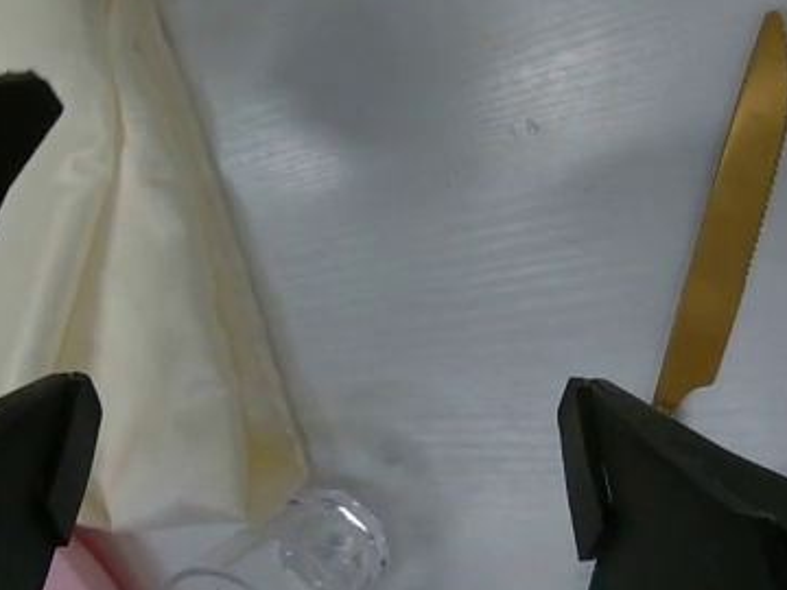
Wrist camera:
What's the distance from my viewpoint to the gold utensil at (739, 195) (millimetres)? About 232mm.
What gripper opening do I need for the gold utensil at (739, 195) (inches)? About 0.6in.
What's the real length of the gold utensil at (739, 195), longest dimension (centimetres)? About 10.7cm.
